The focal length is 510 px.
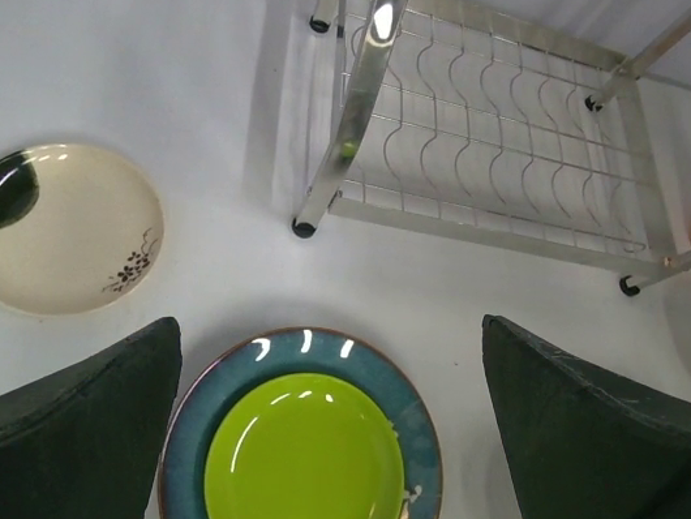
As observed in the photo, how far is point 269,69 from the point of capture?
0.542 metres

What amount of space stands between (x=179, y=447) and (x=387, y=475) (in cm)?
16.2

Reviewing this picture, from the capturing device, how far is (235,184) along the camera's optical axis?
478 mm

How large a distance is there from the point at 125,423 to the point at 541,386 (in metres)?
0.089

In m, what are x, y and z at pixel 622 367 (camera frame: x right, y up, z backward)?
(0.294, -0.114, -0.537)

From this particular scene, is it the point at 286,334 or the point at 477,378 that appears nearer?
the point at 286,334

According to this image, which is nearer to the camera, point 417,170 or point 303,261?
point 303,261

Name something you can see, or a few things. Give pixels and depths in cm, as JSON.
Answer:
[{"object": "stacked plates", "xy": [304, 474], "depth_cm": 38.9}, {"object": "cream black-marked plate", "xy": [56, 226], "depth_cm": 40.8}]

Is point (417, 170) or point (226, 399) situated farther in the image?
point (417, 170)

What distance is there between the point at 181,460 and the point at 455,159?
1.353 feet

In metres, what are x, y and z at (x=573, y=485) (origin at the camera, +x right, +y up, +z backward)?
(0.042, -0.042, -0.093)

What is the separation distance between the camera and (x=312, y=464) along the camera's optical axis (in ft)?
1.289

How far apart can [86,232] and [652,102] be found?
30.06 inches

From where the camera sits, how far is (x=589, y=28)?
702mm

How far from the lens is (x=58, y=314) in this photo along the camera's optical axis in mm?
375

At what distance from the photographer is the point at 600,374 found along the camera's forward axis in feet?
0.321

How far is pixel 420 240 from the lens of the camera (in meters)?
0.519

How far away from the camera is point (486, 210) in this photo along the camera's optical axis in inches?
22.04
